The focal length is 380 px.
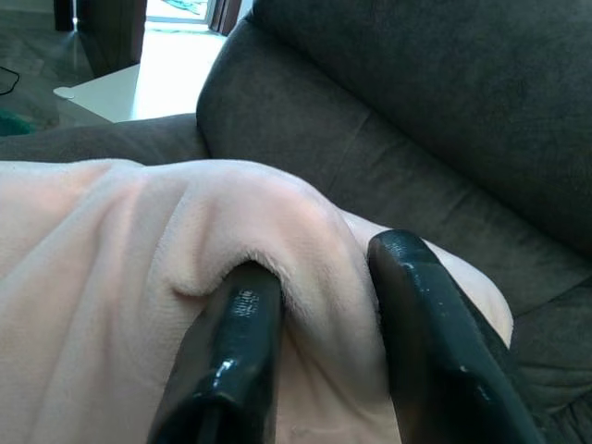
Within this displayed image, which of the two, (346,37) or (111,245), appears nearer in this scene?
(111,245)

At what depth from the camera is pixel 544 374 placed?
0.437m

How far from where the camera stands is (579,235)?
1.328 ft

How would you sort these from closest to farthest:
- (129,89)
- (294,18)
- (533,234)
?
(533,234) → (294,18) → (129,89)

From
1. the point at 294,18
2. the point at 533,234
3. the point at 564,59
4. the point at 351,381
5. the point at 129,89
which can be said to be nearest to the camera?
the point at 351,381

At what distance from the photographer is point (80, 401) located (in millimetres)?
86

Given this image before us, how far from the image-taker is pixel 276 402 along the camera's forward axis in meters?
0.060

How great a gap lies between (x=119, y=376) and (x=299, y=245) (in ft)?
0.167

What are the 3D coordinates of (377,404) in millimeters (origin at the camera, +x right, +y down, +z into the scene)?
(18, 41, 80)

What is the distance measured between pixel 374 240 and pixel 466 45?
1.259 feet

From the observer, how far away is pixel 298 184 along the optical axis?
0.086 meters

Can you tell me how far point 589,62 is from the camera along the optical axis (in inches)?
14.00

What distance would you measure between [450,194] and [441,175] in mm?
26

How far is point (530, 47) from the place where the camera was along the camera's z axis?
0.370 metres

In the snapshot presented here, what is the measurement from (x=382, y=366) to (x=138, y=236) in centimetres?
6.6

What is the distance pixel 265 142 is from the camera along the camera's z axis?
1.670 ft

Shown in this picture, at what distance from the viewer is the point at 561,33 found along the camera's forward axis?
364 mm

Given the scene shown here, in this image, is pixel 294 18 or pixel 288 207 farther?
pixel 294 18

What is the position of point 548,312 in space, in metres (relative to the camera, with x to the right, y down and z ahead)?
(0.294, 0.114, 0.429)

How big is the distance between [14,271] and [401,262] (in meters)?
0.097

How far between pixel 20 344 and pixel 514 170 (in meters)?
0.446

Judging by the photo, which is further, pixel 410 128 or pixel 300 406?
pixel 410 128

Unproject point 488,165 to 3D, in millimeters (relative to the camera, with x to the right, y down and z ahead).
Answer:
(218, -55, 418)
